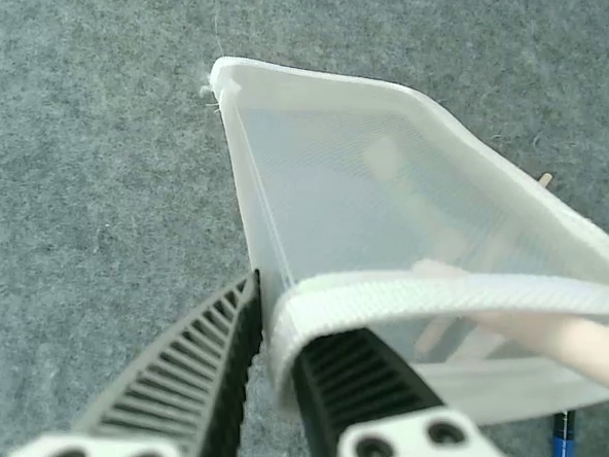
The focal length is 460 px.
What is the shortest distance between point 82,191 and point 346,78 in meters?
0.16

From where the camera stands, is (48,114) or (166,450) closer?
(166,450)

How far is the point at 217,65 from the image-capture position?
26.2 centimetres

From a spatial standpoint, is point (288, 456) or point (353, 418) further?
point (288, 456)

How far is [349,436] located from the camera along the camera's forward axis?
0.07 metres

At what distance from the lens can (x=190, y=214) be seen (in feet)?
0.83

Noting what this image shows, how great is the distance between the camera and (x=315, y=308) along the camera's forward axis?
99 mm

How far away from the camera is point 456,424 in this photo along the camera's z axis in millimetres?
74

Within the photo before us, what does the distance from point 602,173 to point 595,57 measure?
0.07 m

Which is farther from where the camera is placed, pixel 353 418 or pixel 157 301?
pixel 157 301

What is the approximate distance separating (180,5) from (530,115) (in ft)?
0.70

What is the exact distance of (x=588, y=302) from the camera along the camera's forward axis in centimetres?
11.2

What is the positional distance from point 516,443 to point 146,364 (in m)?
0.24

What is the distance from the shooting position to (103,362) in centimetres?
24.1

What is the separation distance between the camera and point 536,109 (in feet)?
0.91

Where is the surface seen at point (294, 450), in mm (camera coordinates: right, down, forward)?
(-5, 118, 246)

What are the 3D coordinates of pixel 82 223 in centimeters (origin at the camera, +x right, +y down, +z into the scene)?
(-11.7, -0.2, 24.8)
